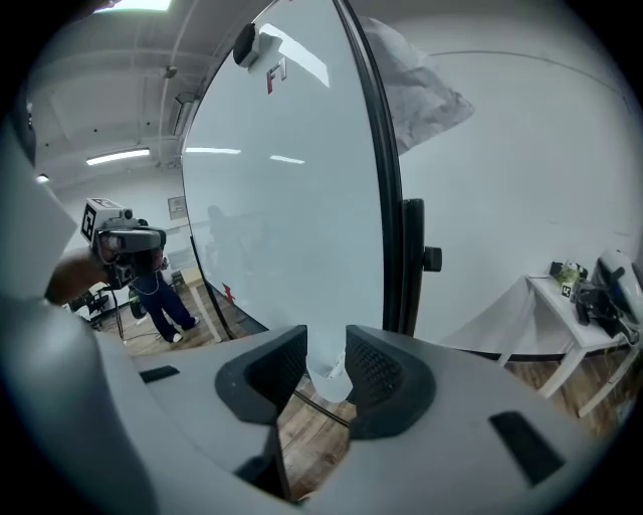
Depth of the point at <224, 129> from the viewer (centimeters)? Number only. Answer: 28.2
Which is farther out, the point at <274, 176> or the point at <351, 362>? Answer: point at <274, 176>
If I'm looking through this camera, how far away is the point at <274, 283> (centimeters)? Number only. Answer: 31.3
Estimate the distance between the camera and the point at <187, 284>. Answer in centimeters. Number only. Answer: 113.1
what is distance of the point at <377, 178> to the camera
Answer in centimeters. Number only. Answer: 13.7
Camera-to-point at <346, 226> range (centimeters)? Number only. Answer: 17.6
